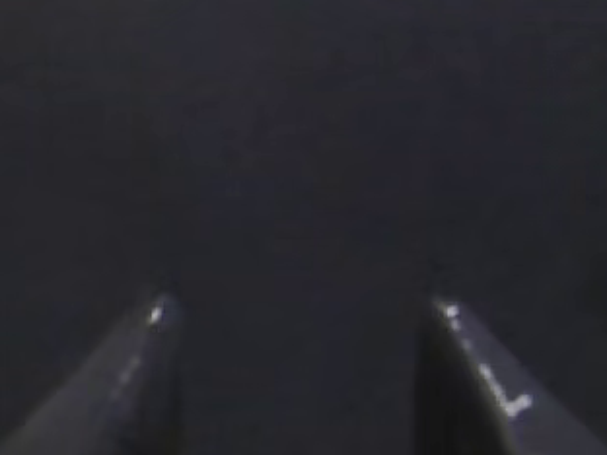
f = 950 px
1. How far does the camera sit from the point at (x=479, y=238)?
33.1 cm
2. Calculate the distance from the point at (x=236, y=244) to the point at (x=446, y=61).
11.7 cm
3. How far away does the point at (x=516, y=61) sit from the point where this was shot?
37.6 cm
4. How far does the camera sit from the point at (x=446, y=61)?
37.7 cm
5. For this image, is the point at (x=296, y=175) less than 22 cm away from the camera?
No
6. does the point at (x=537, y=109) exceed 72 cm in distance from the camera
No
